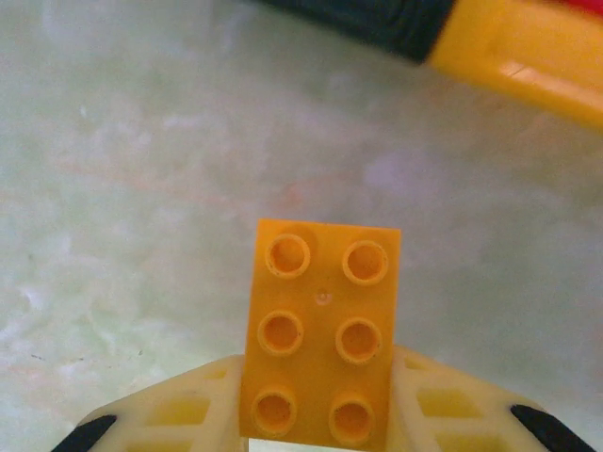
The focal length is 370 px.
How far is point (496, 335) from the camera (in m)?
0.142
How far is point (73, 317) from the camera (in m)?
0.145
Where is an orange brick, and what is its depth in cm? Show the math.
Position in the image: (315, 383)
Opposite edges: (249, 328), (392, 341)
Apparent span = √((392 - 249)² + (341 - 328)²) = 144 px
Actual span ≈ 3.0 cm
Distance = focal length · actual span / apparent span = 370 · 3.0 / 144 = 7.7 cm
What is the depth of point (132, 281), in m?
0.147
